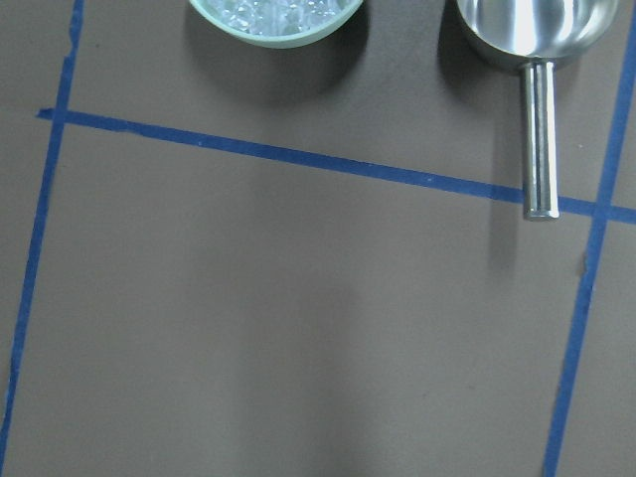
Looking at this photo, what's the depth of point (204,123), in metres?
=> About 0.341 metres.
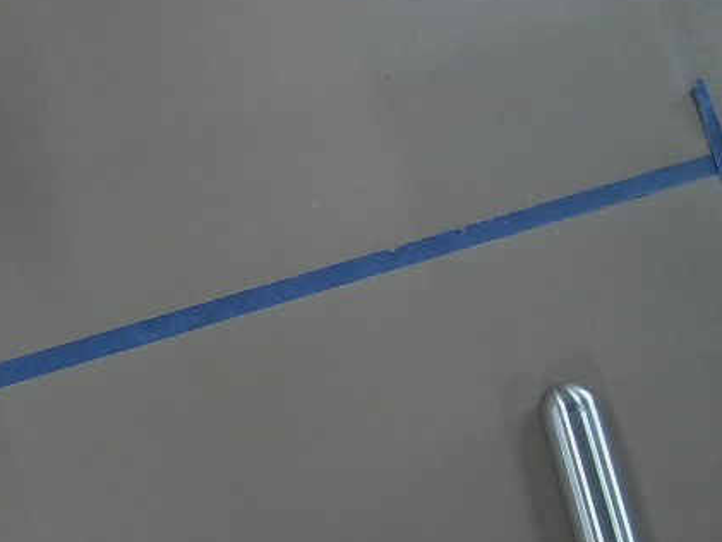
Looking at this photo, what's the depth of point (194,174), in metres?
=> About 0.347 metres.
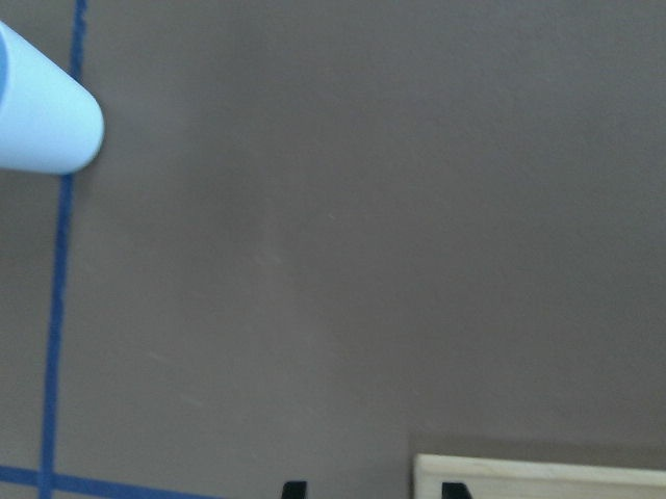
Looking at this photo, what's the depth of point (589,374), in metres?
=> About 0.250 metres.
